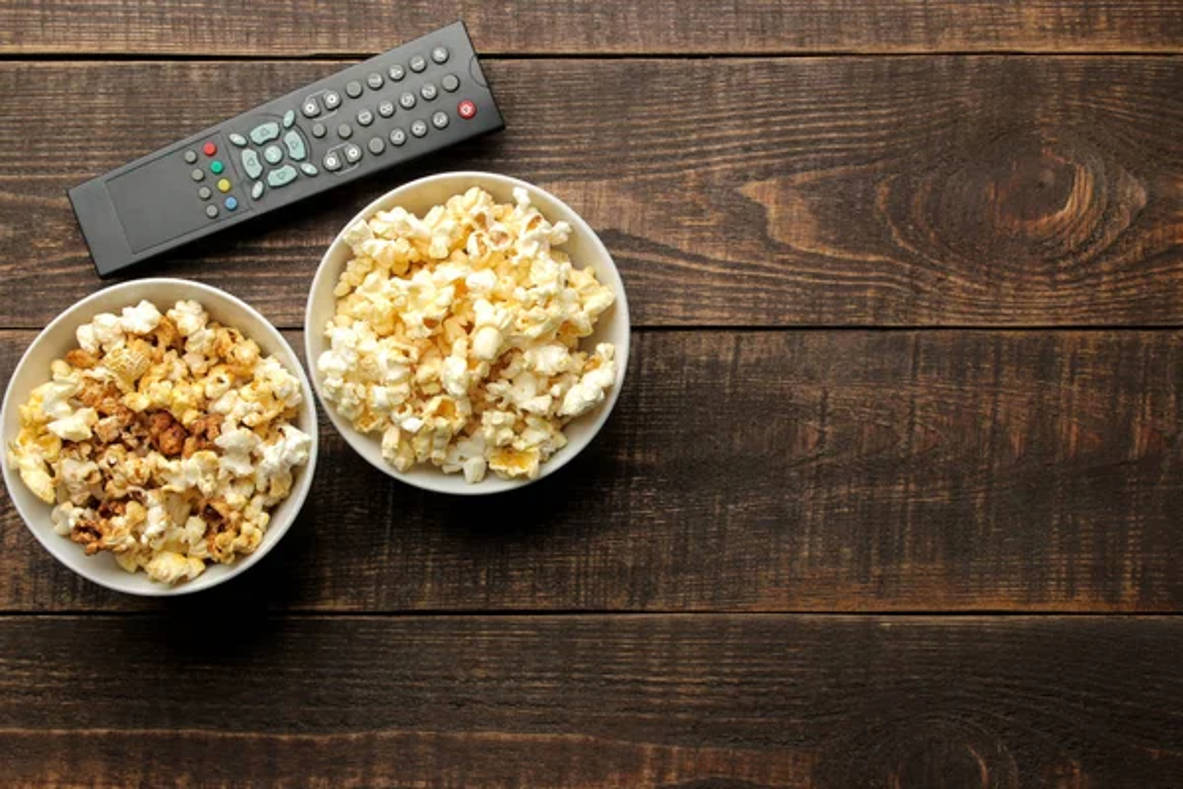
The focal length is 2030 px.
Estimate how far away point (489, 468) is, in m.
0.90
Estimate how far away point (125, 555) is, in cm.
89.0
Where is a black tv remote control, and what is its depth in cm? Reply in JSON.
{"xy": [290, 148], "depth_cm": 92.4}
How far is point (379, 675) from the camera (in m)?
0.95
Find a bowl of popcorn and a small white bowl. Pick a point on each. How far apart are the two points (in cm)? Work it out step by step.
Bowl of popcorn: pixel (466, 334), depth ≈ 88.6 cm
Small white bowl: pixel (580, 255), depth ≈ 91.0 cm
Difference across the image ≈ 6.1 cm
Depth difference = 91.0 - 88.6 = 2.4 cm
Distance = √(difference across the image² + depth difference²) = √(6.1² + 2.4²) = 6.6 cm
